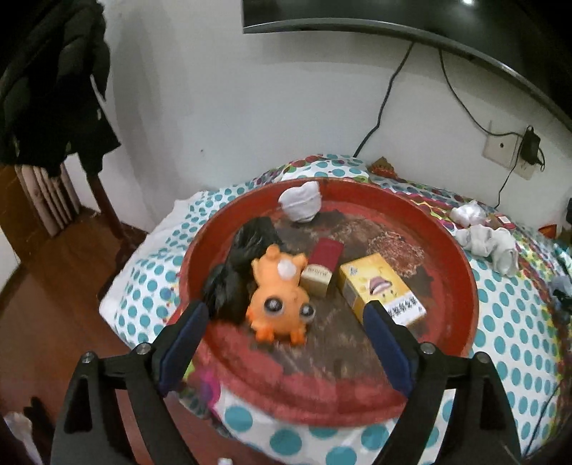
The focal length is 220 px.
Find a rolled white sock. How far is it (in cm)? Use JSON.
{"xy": [300, 205], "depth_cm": 28.8}
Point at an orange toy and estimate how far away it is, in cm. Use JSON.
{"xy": [281, 297], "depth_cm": 17.1}
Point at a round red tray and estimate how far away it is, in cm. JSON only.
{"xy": [460, 286], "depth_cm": 19.3}
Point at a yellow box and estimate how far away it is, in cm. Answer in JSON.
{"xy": [378, 291], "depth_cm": 18.7}
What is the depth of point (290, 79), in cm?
38.7
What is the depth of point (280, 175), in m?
0.424
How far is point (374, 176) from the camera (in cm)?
42.8
